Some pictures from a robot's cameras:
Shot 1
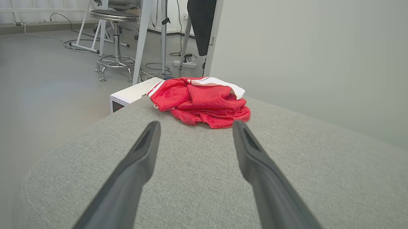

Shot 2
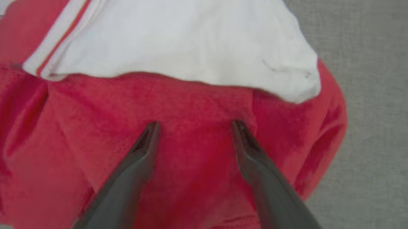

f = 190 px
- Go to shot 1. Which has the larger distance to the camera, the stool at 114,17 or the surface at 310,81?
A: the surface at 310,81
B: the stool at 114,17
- B
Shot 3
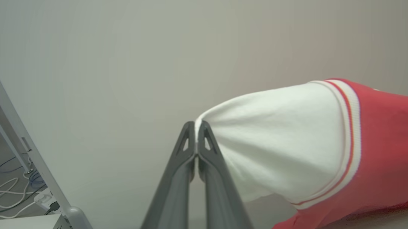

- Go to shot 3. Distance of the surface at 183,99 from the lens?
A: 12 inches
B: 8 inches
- A
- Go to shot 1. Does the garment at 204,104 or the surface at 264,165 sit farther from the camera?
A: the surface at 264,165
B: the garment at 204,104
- B
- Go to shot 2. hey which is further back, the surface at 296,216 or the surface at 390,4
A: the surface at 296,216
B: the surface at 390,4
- B
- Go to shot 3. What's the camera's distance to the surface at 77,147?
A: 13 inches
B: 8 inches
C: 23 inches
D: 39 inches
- A
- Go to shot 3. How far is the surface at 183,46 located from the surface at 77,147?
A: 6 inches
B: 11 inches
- B
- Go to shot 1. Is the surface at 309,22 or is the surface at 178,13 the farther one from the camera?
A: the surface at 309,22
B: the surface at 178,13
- B
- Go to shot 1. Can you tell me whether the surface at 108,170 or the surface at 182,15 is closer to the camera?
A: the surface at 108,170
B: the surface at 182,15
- A
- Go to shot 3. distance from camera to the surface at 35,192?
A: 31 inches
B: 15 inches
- A
